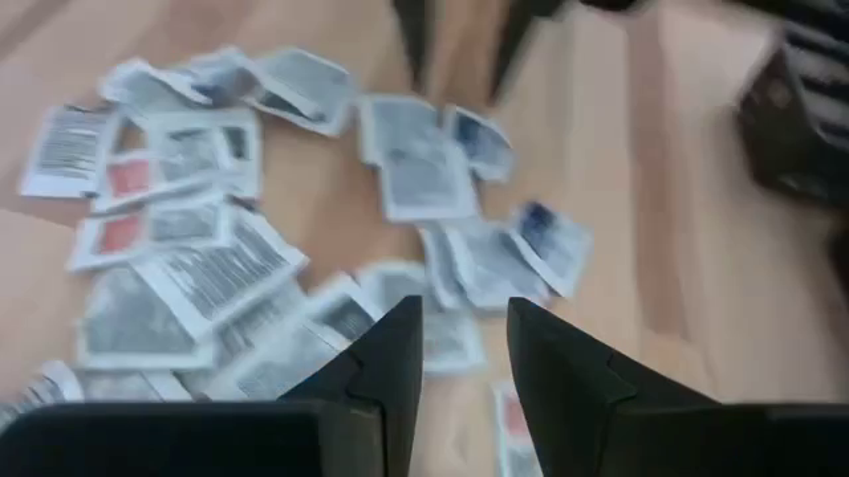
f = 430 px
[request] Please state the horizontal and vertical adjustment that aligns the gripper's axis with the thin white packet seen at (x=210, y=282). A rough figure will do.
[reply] 0.10 meters left / 0.02 meters down.
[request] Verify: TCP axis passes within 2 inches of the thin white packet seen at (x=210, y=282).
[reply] No.
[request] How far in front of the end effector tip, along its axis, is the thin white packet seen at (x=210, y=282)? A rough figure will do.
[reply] 0.06 meters.
